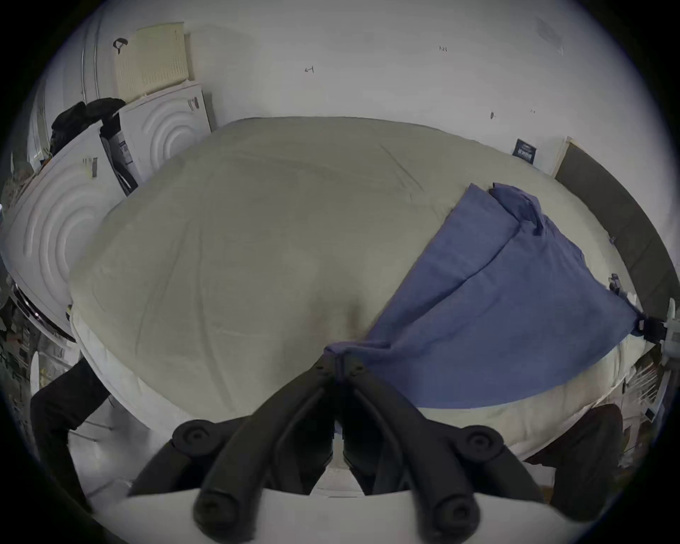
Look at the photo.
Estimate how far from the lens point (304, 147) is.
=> I'd say 17.1 inches.
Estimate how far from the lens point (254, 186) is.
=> I'd say 12.4 inches.
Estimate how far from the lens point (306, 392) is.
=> I'd say 2.8 inches.
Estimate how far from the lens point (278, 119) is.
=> I'd say 30.0 inches.
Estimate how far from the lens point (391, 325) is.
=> I'd say 7.0 inches.
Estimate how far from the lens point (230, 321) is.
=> I'd say 7.0 inches.
